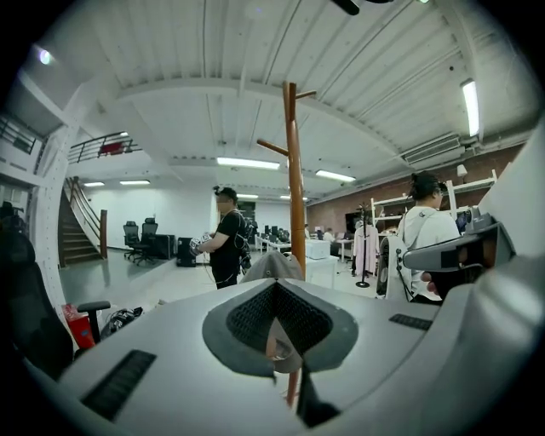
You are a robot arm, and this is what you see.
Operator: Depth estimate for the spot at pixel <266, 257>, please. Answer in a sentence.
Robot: That's 21 cm.
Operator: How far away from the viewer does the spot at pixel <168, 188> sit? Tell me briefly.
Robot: About 321 cm.
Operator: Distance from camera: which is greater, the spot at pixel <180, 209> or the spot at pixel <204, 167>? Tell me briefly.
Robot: the spot at pixel <180, 209>
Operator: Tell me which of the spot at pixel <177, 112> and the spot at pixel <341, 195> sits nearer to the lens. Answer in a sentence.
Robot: The spot at pixel <177, 112> is in front.
